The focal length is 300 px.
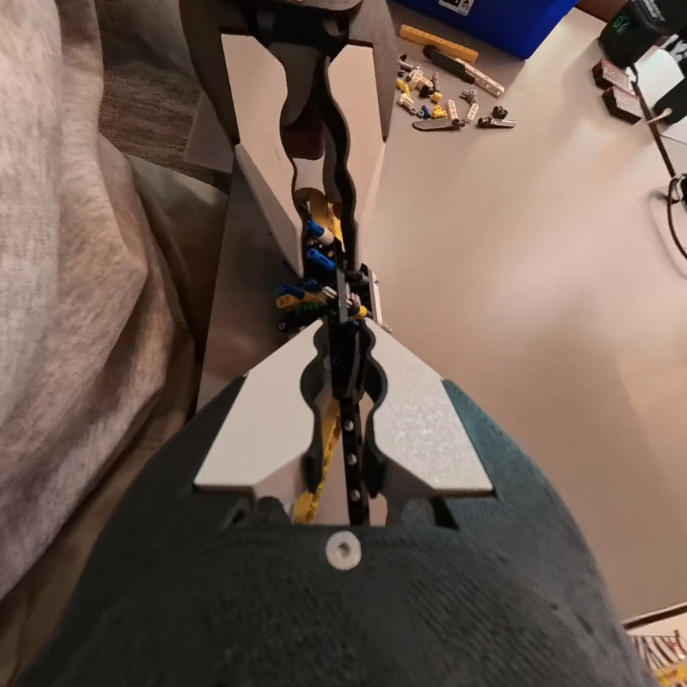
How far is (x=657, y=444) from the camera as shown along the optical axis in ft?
0.860

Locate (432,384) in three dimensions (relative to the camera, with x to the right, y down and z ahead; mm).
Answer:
(28, 13, 92)

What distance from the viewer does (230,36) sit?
124 mm

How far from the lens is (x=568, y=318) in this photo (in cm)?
28.3

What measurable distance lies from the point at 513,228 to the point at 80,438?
0.378 metres

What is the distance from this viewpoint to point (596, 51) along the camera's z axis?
1.616 ft

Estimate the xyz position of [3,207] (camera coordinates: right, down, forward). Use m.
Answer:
(-0.103, -0.042, 0.091)

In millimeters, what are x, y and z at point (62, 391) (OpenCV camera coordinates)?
(-115, 19, 121)

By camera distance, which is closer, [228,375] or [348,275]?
[348,275]

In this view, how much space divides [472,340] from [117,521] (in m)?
0.244

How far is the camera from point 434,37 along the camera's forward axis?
35.7 cm

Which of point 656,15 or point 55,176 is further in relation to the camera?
point 656,15

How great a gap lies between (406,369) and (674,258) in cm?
48.5

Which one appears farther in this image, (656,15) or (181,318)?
(656,15)

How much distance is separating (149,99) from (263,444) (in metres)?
1.484

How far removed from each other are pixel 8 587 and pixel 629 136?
2.484 feet

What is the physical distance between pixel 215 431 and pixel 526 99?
1.753 ft

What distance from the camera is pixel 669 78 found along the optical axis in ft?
1.788

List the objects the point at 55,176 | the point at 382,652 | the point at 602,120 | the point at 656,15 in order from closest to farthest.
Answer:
the point at 382,652
the point at 55,176
the point at 602,120
the point at 656,15

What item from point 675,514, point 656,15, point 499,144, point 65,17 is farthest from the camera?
point 656,15

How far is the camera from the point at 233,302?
0.661 feet

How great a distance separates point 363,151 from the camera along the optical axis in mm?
146

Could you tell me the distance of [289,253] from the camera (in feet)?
0.488
